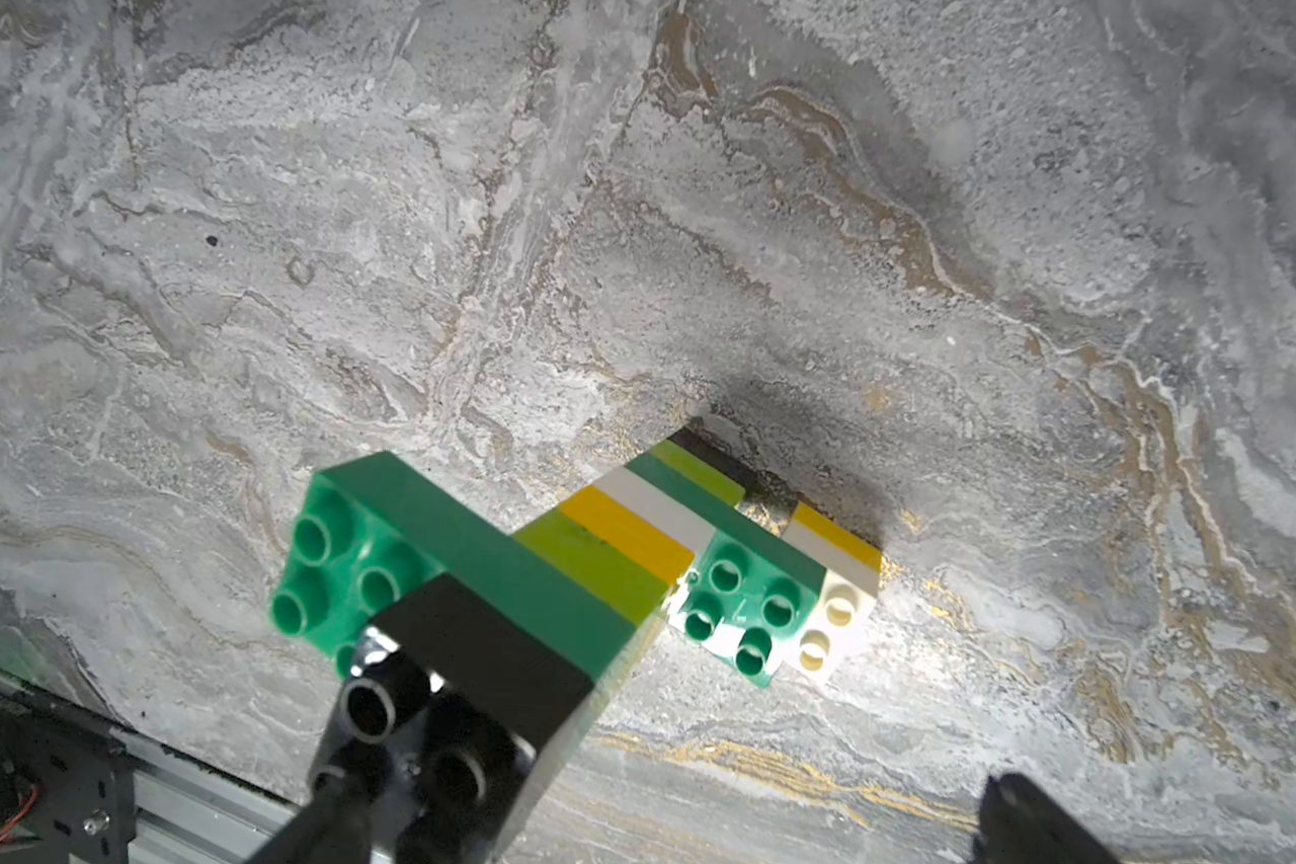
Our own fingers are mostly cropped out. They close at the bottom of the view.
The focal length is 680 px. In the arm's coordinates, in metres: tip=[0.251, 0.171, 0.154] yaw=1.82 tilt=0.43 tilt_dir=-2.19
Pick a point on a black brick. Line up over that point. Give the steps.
Black brick: at (477, 666)
Spot straight below the gripper: (789, 577)
Gap right in the picture ≈ -0.039 m
Gap up in the picture ≈ 0.012 m, ignoring height (the point only appears below the landing spot because of the viewpoint)
Picture right, in the arm's axes = (cos(yaw), sin(yaw)) = (cos(1.82), sin(1.82)) = (-0.247, 0.969)
Picture up, in the arm's axes = (-sin(yaw), cos(yaw)) = (-0.969, -0.247)
Move = gap right · picture right + gap up · picture up = -0.039 · (-0.247, 0.969) + 0.012 · (-0.969, -0.247) = (-0.002, -0.041) m
New position = tip + move = (0.251, 0.171) + (-0.002, -0.041) = (0.249, 0.130) m
Length of the move = √((-0.002)² + (-0.041)²) = 0.041 m
Lined up before the move (within 0.02 m)? 0.041 ≥ 0.02, so no
